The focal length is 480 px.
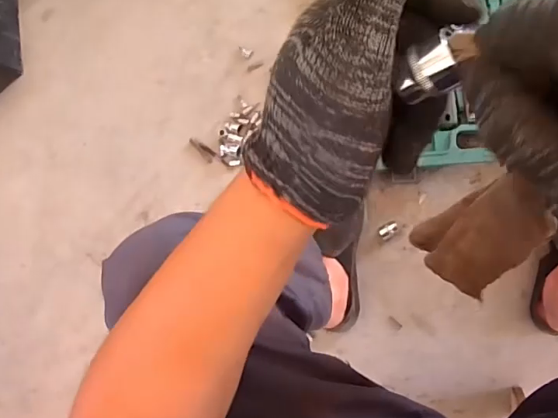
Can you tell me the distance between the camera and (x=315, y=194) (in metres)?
0.20

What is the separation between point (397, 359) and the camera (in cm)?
75.3

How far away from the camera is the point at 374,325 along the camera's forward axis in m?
0.77

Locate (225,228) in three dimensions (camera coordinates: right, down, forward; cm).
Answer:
(-2.6, 1.0, 23.6)

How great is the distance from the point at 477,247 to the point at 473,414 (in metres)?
0.46

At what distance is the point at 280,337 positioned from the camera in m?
0.39

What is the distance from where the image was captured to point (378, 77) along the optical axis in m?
0.18

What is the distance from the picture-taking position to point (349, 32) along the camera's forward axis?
17.6 centimetres

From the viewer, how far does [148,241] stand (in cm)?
36.7

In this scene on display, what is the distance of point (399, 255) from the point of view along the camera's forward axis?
0.76 metres

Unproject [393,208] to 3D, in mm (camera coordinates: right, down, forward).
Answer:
(185, -1, 760)

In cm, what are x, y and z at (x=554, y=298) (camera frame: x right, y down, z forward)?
(39.2, 12.9, 59.3)

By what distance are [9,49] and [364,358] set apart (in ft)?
3.65

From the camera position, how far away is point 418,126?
0.718 feet
